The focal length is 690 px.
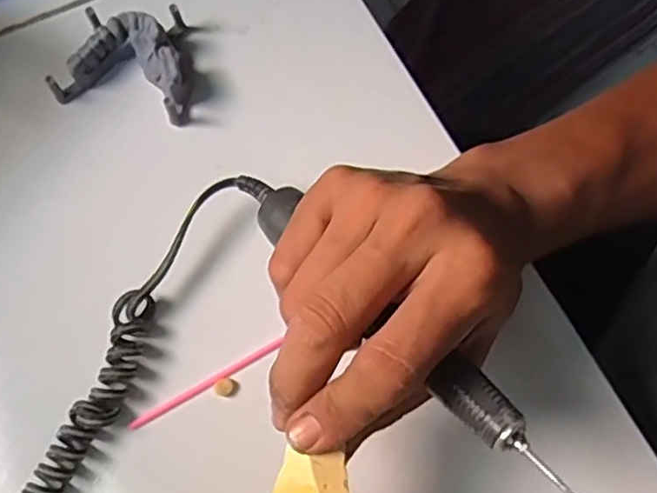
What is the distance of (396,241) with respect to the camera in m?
0.239

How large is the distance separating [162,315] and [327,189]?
12.0cm

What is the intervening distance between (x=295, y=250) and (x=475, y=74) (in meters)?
1.112

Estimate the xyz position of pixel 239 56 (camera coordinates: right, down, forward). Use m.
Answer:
(-0.050, -0.107, 0.383)

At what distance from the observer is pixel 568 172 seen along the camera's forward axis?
32.2cm

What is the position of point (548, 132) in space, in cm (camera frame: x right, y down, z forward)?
(11.0, -5.7, 34.0)

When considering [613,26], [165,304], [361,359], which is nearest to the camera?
[361,359]

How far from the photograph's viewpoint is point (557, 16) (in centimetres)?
128.4

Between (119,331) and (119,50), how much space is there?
155mm

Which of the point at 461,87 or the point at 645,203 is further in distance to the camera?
the point at 461,87

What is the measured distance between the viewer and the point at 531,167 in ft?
1.062

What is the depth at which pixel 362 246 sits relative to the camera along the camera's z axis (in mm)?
241

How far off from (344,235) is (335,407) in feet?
0.201

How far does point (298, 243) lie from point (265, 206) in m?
0.056

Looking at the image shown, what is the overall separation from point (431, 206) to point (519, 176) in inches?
3.79

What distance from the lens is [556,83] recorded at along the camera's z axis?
4.152 feet

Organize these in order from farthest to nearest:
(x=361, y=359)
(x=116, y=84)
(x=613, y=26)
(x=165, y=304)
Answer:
(x=613, y=26) → (x=116, y=84) → (x=165, y=304) → (x=361, y=359)

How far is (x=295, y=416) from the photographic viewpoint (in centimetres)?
24.8

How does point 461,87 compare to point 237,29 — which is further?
point 461,87

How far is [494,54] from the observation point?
129.2 cm

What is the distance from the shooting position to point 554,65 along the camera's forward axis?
1270 mm

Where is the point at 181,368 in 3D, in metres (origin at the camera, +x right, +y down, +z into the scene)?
(-0.070, 0.058, 0.329)

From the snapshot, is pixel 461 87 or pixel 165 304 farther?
pixel 461 87
